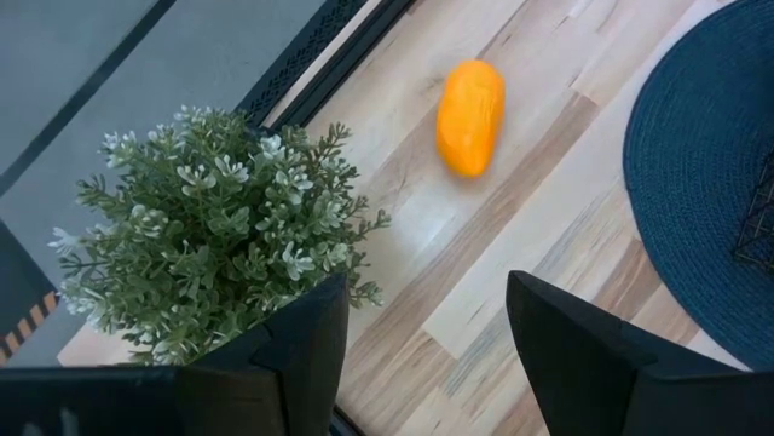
Which one is farther, camera-wise: the bushy potted plant seen at (232,211) or the orange pepper seen at (472,107)? orange pepper
Does the orange pepper seen at (472,107) measure less than 4 cm from side to side? (yes/no) no
Okay, and how long is the orange pepper seen at (472,107)? Use cm. Number only. 10.7
